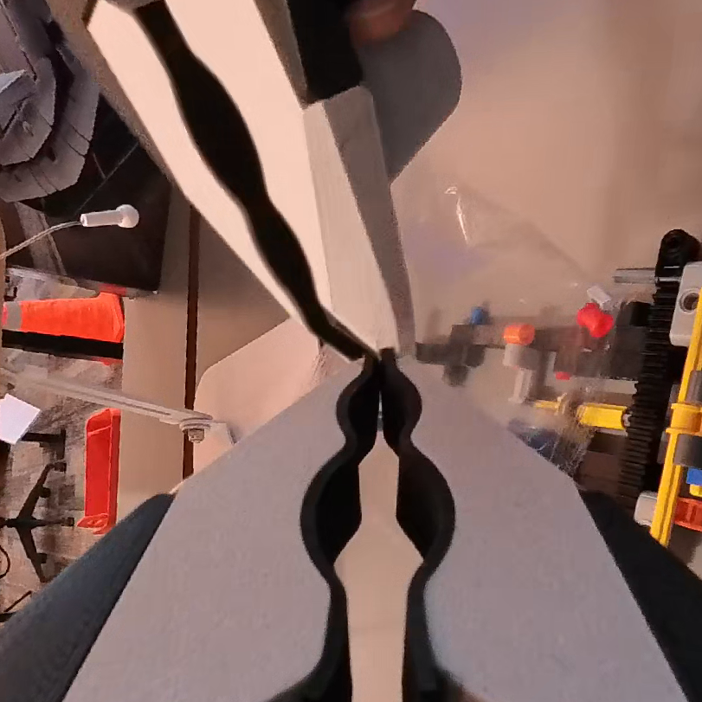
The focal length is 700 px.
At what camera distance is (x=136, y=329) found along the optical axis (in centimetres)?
64.7

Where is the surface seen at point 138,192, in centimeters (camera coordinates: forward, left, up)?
(59.3, 17.2, 12.1)

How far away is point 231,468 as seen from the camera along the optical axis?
0.099 metres

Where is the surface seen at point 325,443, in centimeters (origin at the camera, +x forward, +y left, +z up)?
(10.4, 0.4, -1.5)

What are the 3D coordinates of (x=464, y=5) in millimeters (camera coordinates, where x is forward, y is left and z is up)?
(320, -49, 144)

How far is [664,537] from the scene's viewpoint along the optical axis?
0.577 ft

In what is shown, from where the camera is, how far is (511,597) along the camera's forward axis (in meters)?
0.076

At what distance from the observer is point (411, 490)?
0.333 ft

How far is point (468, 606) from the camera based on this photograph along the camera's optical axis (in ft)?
0.245

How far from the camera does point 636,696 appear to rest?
0.209 feet

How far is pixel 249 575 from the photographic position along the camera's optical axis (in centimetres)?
8.0

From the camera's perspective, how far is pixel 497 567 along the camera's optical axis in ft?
0.262
